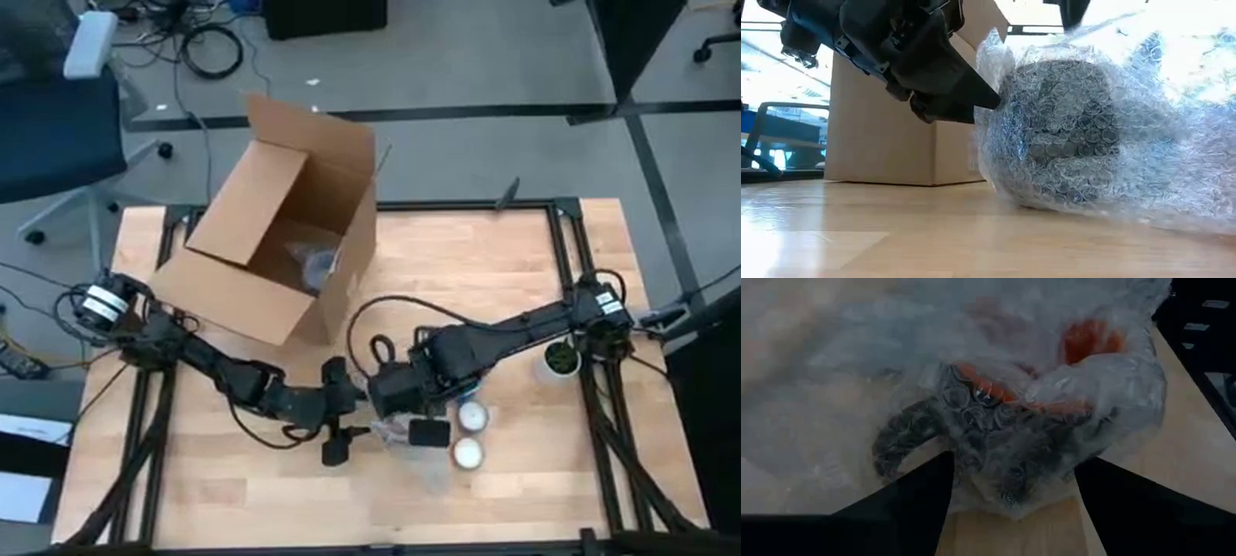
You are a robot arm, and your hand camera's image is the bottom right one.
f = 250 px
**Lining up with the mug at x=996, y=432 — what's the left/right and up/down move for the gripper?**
left by 0.8 centimetres / up by 1.9 centimetres

